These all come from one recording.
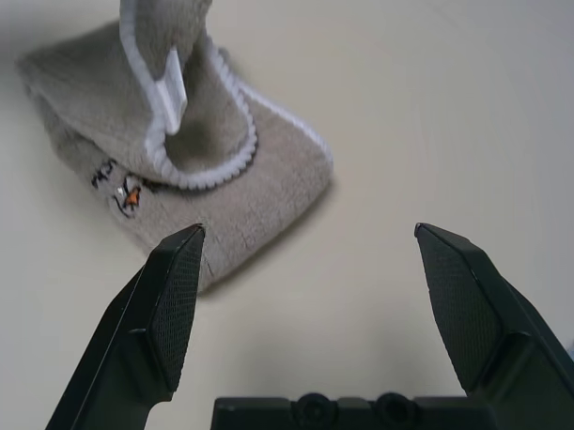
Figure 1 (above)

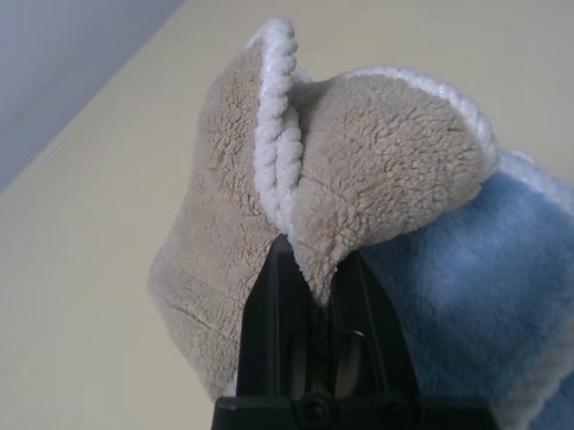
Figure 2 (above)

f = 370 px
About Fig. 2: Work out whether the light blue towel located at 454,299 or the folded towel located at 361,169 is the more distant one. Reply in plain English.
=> The light blue towel sits farther back.
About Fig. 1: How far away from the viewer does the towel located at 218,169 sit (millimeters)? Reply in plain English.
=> Roughly 234 mm.
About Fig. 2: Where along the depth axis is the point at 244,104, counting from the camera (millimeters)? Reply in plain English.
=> 119 mm.
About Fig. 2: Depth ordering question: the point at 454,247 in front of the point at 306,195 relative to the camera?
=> No.
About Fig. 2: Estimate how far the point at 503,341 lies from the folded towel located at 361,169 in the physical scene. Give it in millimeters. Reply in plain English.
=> ~76 mm
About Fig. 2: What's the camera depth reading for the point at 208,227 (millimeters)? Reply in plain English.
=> The point at 208,227 sits about 134 mm away.
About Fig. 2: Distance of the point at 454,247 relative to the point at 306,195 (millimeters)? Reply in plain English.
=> Around 60 mm, point to point.
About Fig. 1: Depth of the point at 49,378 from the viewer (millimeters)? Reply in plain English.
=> Roughly 209 mm from the viewpoint.
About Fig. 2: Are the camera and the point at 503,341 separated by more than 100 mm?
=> Yes.
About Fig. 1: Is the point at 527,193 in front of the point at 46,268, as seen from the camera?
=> No.
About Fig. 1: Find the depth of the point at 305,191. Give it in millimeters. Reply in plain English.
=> Roughly 245 mm from the viewpoint.
